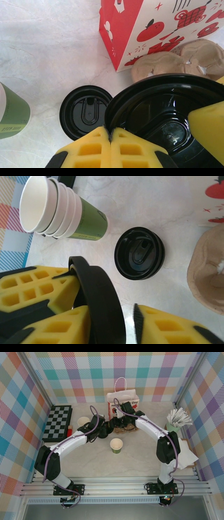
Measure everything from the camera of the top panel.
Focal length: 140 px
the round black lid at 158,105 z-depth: 108mm
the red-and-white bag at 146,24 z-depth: 165mm
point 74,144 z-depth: 69mm
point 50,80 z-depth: 259mm
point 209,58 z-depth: 290mm
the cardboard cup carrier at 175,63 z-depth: 259mm
